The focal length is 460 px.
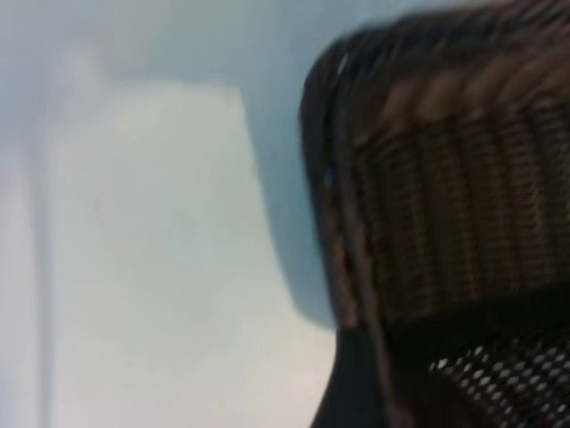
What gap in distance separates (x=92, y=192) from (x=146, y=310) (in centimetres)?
7.7

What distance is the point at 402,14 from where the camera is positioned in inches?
11.43

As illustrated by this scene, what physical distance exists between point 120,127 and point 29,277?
0.331 ft

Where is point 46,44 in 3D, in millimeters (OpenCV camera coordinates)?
(-136, -88, 259)

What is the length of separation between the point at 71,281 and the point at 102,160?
72 mm

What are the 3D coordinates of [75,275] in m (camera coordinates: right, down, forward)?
(-0.126, 0.043, 0.270)

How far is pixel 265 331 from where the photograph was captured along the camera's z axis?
29.2 centimetres

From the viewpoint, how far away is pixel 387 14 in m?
0.29

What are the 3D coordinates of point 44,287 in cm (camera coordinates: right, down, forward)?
(-14.2, 4.9, 26.8)

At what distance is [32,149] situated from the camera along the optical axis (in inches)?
10.30

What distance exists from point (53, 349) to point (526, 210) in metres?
0.31

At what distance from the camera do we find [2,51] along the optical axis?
0.838 ft

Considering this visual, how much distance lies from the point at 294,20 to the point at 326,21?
20mm

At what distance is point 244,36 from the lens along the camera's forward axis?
279mm

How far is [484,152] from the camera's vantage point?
0.30 metres

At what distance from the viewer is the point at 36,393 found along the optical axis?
0.27m

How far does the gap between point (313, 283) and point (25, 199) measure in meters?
0.18

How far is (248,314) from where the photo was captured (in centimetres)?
28.9
